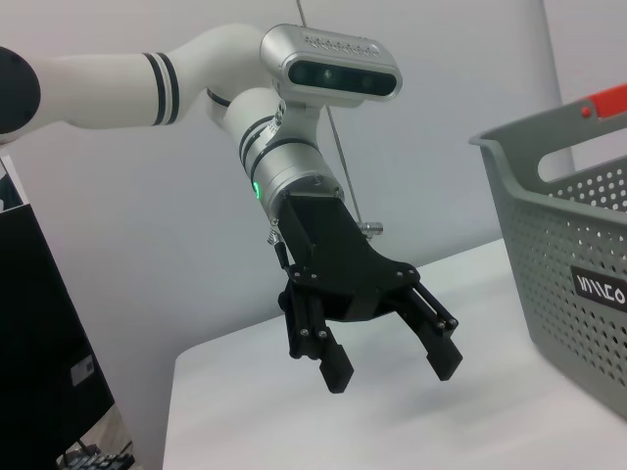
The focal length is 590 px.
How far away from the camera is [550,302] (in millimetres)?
449

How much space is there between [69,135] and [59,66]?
333mm

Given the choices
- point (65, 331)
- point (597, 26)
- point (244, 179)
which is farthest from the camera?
point (65, 331)

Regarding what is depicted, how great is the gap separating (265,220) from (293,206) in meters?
0.36

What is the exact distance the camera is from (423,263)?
2.786 feet

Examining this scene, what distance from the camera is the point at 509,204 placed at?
45.8 centimetres

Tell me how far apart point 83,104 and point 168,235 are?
1.140ft

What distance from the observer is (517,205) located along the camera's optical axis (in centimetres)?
44.0

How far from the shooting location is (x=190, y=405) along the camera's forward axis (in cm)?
62.7

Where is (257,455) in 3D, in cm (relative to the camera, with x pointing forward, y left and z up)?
(50.2, 5.3, -18.4)

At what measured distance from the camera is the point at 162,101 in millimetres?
512

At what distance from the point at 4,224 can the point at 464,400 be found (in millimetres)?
653

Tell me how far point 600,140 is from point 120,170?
614 mm

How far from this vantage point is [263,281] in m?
0.82

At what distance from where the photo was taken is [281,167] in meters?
0.47

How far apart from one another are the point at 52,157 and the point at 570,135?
603mm

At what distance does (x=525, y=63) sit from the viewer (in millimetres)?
790

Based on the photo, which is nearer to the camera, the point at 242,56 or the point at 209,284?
the point at 242,56

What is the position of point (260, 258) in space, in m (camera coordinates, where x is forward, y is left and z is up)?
(0.815, 0.082, -0.030)

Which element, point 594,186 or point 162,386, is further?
point 162,386

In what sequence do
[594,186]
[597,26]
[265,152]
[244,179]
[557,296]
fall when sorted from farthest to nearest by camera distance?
1. [244,179]
2. [597,26]
3. [594,186]
4. [265,152]
5. [557,296]

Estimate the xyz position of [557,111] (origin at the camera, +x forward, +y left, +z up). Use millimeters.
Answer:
(531, -211, 112)
